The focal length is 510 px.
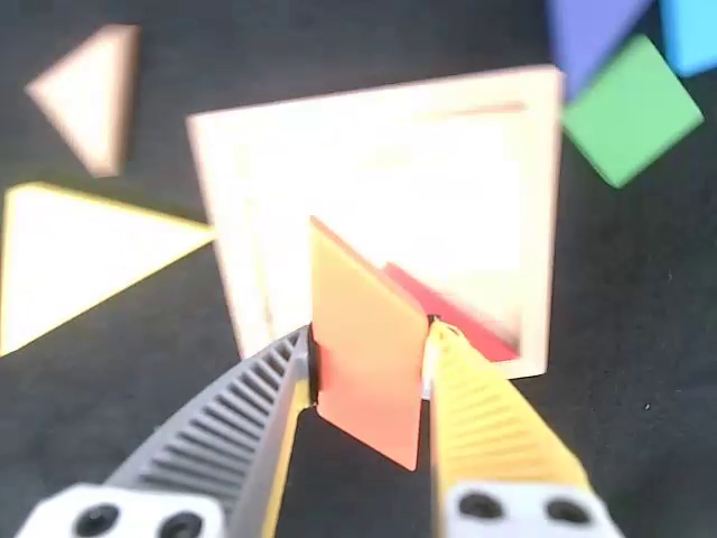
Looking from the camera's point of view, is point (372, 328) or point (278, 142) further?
point (278, 142)

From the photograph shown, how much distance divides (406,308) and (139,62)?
118 mm

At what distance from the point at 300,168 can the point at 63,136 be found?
0.262ft

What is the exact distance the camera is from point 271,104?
0.548ft

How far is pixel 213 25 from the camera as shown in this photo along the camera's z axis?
158mm

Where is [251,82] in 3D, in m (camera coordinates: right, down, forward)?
(-0.031, -0.058, 0.165)

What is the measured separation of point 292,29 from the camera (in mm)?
159

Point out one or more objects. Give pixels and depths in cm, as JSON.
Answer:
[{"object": "small tan triangle", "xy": [91, 94], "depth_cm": 16.4}, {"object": "yellow triangle", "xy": [78, 258], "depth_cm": 18.2}, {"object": "tray", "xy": [381, 100], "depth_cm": 16.2}]

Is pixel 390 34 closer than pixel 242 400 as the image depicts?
No

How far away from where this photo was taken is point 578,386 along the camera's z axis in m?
0.210

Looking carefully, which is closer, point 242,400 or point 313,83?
point 242,400

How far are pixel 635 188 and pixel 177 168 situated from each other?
158mm

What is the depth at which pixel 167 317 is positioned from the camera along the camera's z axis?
0.644ft

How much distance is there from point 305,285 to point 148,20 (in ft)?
0.328

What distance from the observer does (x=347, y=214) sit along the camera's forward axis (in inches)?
7.07

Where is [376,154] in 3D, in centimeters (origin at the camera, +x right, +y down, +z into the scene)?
(1.0, -3.6, 17.1)

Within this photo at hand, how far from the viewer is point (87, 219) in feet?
0.583

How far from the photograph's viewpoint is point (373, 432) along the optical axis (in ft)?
0.438
